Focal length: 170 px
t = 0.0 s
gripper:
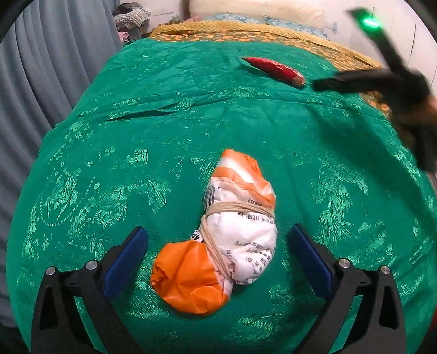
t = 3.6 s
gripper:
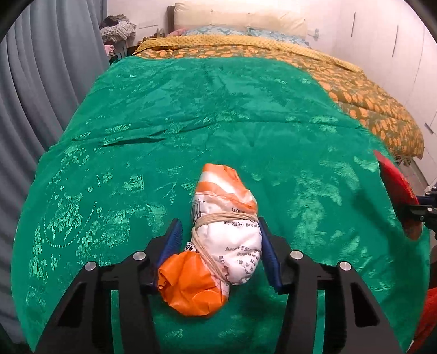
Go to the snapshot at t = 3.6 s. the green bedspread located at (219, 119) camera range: 24.7 cm
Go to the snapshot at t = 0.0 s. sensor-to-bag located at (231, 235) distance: 8.0 cm
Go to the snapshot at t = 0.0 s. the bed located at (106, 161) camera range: 15.1 cm
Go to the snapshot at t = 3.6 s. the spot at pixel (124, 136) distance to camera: 21.9 cm
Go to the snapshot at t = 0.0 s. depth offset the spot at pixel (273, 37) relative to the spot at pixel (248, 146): 41.4 cm
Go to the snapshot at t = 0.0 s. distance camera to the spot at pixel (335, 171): 14.0 cm
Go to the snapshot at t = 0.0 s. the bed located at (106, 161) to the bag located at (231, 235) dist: 14.7 cm
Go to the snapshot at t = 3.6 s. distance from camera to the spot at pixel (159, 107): 27.5 cm
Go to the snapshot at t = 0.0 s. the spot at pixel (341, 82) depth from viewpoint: 13.0 cm
